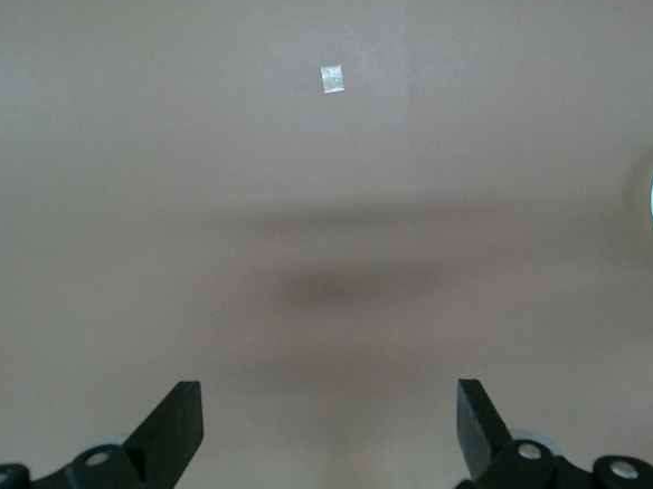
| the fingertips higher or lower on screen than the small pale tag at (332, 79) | lower |
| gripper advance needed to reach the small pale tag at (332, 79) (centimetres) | 37.5 |
